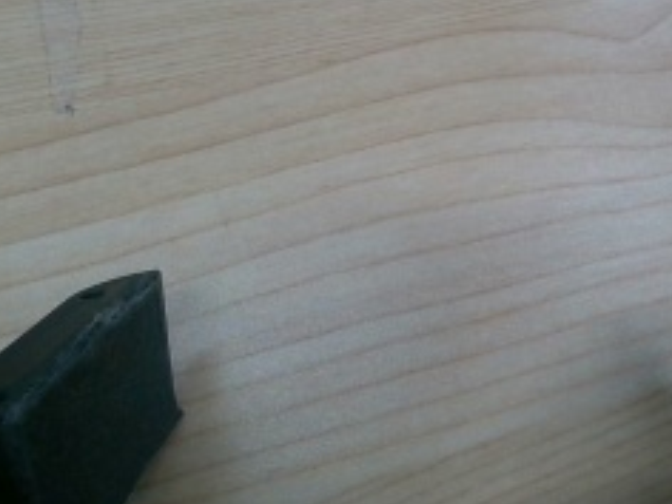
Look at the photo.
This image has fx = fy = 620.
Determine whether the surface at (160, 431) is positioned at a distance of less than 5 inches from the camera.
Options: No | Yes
Yes
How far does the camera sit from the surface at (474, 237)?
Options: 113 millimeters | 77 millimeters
113 millimeters
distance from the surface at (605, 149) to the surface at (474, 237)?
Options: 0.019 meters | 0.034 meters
0.034 meters
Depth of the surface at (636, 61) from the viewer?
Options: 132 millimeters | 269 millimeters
132 millimeters
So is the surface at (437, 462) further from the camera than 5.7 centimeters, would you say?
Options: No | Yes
Yes
